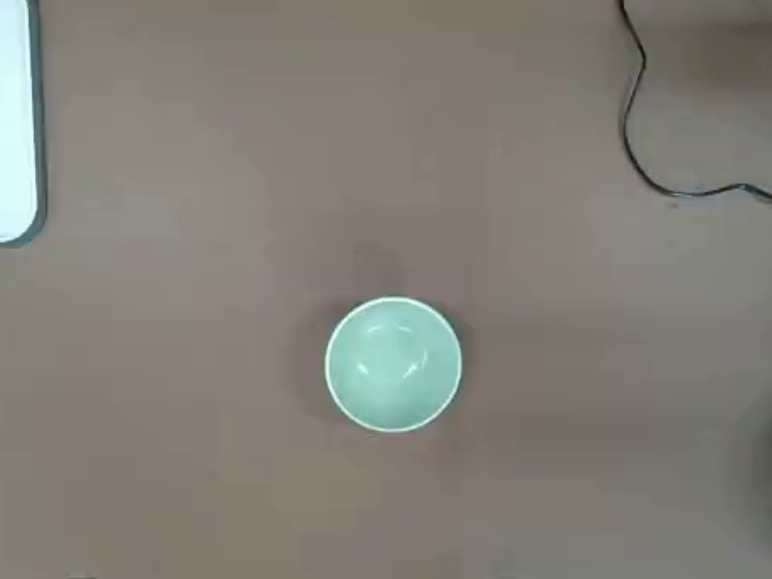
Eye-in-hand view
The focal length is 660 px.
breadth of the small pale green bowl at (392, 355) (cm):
12.2
